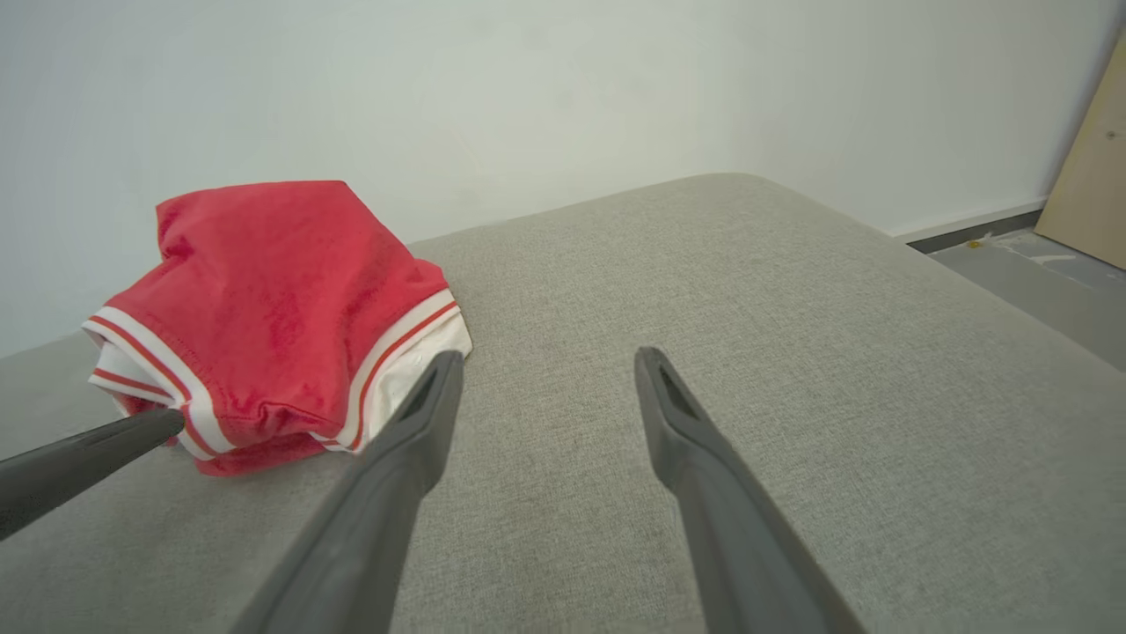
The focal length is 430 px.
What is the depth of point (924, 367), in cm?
23.1
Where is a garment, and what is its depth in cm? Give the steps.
Pixel: (287, 322)
Edges: (186, 422), (372, 214)
Size in the image = √((372 − 186)² + (422 − 214)²) = 279 px
Actual size ≈ 15.4 cm
Depth = focal length × actual size ÷ size in the image = 430 × 15.4 ÷ 279 = 23.7 cm
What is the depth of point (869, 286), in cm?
29.4
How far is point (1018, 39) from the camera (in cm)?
68.5
